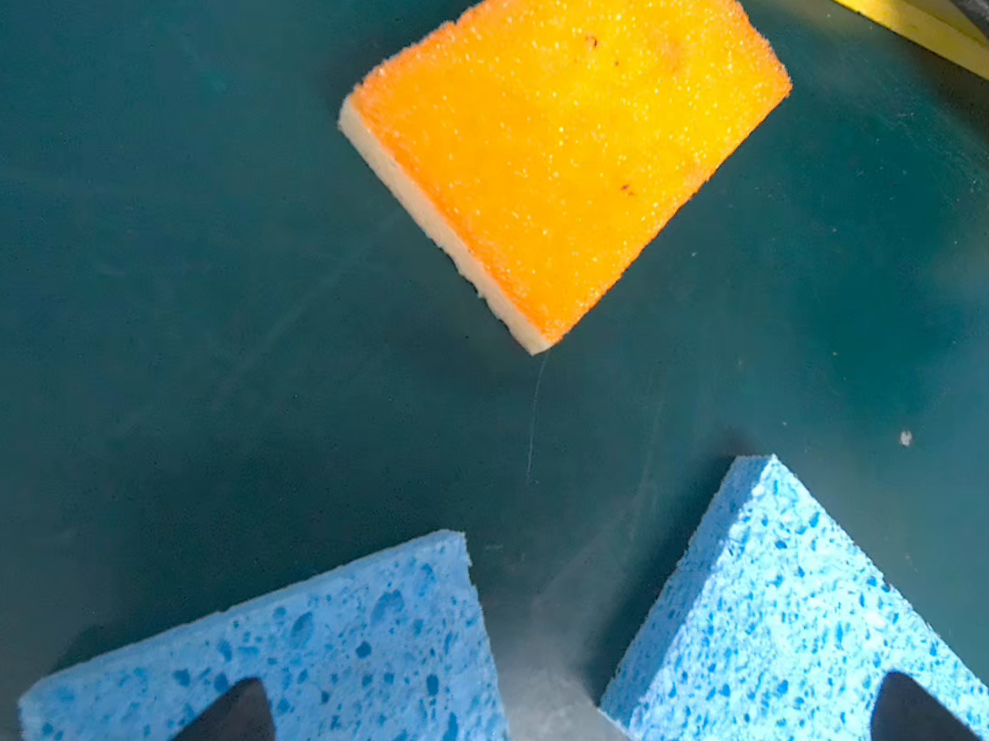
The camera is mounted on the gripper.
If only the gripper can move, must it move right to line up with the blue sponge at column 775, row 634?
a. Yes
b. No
a
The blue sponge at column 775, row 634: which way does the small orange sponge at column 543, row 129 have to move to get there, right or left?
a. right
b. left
a
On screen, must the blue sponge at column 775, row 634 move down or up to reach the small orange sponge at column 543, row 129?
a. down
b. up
b
